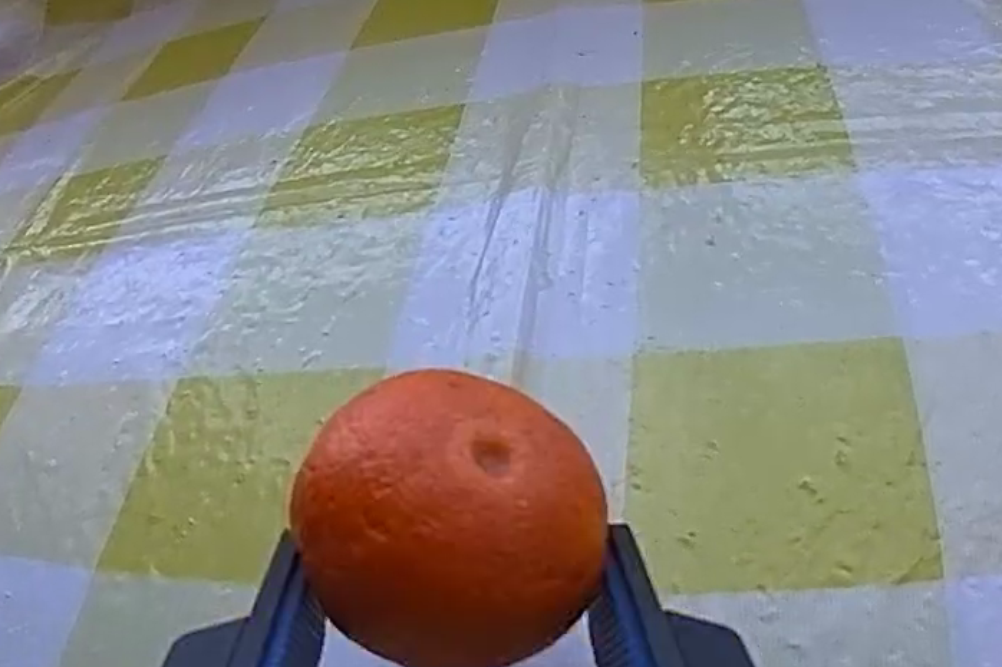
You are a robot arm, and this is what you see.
The estimated width of the round orange fruit at (x=444, y=505) is 39 mm.
